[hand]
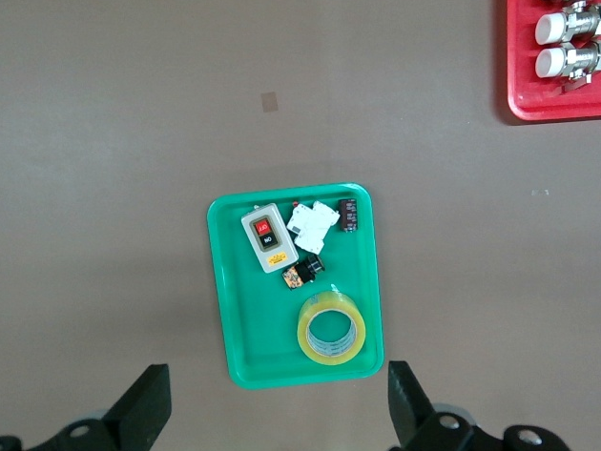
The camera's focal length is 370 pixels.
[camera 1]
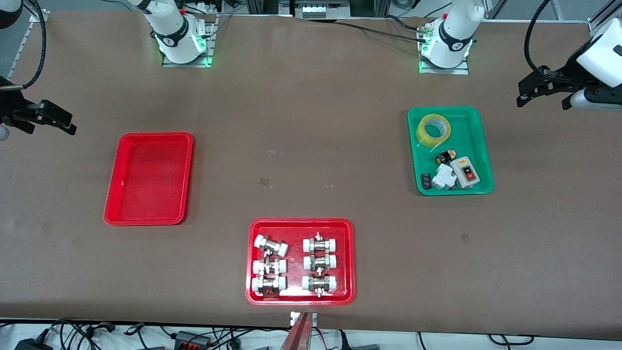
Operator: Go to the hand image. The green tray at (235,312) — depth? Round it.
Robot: 25 inches
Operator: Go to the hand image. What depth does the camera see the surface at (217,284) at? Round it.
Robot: 24 inches
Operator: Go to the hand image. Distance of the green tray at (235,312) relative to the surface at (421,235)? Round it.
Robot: 13 inches
